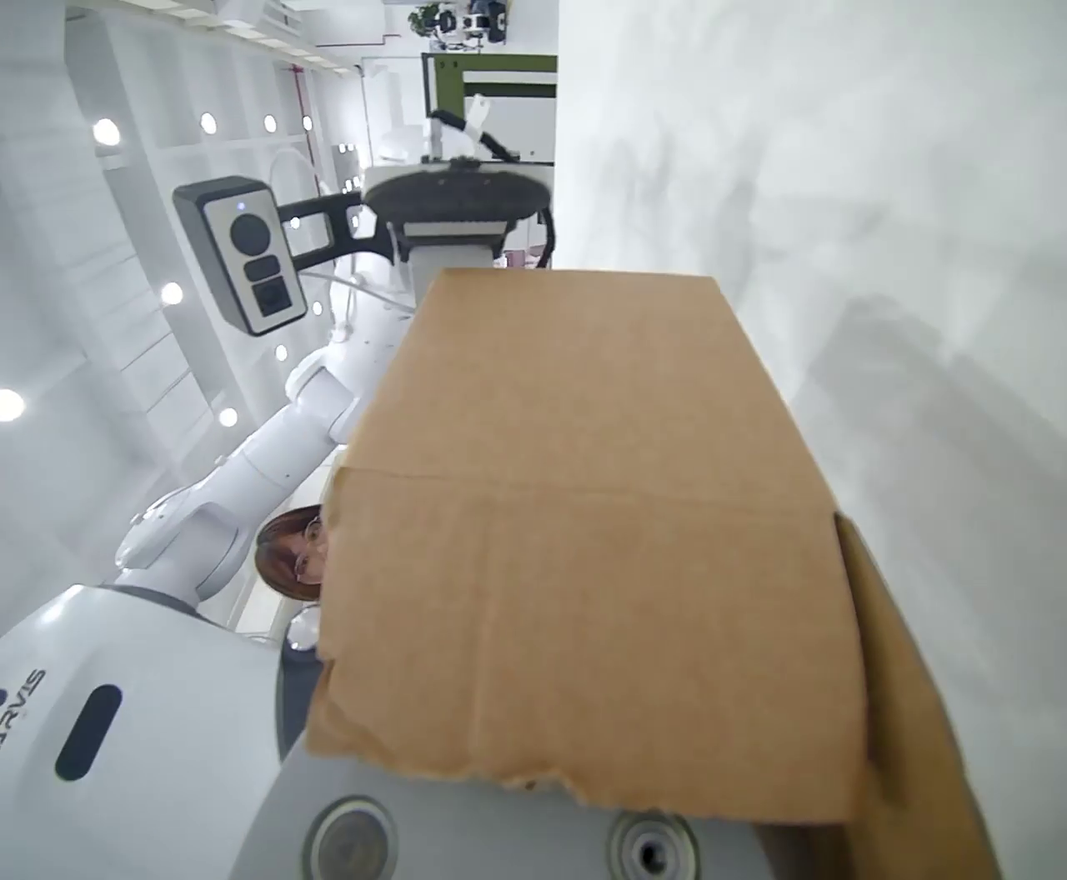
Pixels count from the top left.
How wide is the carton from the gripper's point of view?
The width of the carton is 3.2 inches.

